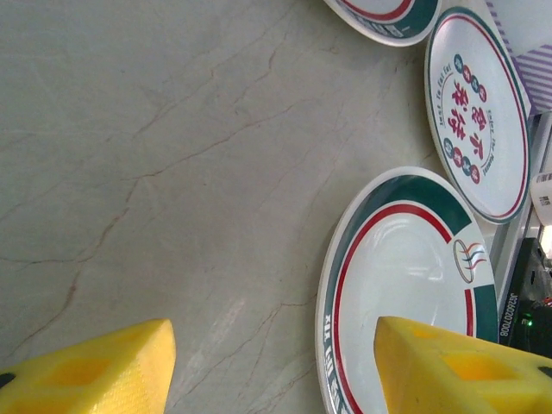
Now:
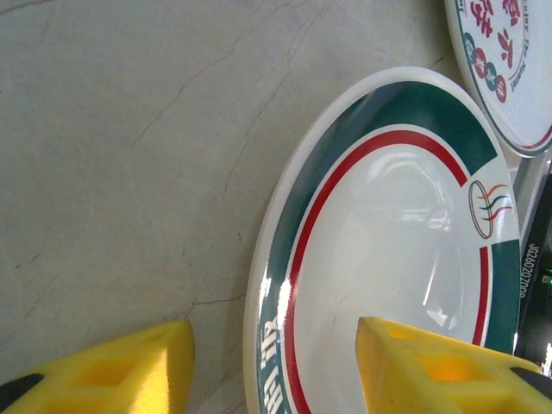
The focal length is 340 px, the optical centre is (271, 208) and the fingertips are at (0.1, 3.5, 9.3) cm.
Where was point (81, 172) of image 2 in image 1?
[233, 225]
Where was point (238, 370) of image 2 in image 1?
[304, 351]
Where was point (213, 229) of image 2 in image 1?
[292, 260]
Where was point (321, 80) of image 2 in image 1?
[352, 172]
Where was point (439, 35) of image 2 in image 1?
[427, 140]
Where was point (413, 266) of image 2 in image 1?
[415, 297]
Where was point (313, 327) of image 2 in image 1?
[350, 328]
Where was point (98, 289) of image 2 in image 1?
[238, 288]
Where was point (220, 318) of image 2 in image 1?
[294, 315]
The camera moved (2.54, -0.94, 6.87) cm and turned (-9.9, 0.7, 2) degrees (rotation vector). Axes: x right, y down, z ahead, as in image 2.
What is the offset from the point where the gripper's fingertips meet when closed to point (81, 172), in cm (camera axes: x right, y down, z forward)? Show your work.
Match in image 1: (233, 225)
Lens distortion: small
Without the rotation = (233, 225) rotated by (9.9, -0.7, -2) degrees = (228, 167)
Disparity in x = 228 - 81 = 147 px
Pixels from centre = 228 - 271 = -43 px
Depth = (focal length * move right - pixels from centre * move ahead) / disparity = (340 * 2.54 - (-43) * 6.87) / 147 = (863.6 - (-295.41)) / 147 = 1159.01 / 147 = 7.9 cm
Right of the camera = (x - centre x) * depth / focal length = (81 - 271) * 7.9 / 340 = -4.4 cm
Down from the camera = (y - centre y) * depth / focal length = (172 - 208) * 7.9 / 340 = -0.8 cm
Offset = (right, down, depth) - fingertips = (-4.4, -0.8, 7.9) - (0.1, 3.5, 9.3) = (-4.5, -4.3, -1.4) cm
If I closed now, would that point be between the fingertips? no
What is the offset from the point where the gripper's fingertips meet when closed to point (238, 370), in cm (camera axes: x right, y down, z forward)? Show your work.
Match in image 1: (304, 351)
Lens distortion: small
Without the rotation = (304, 351) rotated by (9.9, -0.7, -2) degrees = (302, 285)
Disparity in y = 285 - 370 = -85 px
Pixels from centre = 285 - 208 = 77 px
Depth = (focal length * move down - pixels from centre * move ahead) / disparity = (340 * (-0.94) - 77 * 6.87) / (-85) = (-319.6 - 528.99) / (-85) = -848.59 / (-85) = 10.0 cm
Right of the camera = (x - centre x) * depth / focal length = (238 - 271) * 10.0 / 340 = -1.0 cm
Down from the camera = (y - centre y) * depth / focal length = (370 - 208) * 10.0 / 340 = 4.8 cm
Offset = (right, down, depth) - fingertips = (-1.0, 4.8, 10.0) - (0.1, 3.5, 9.3) = (-1.1, 1.3, 0.7) cm
If I closed now, would that point be between the fingertips? maybe
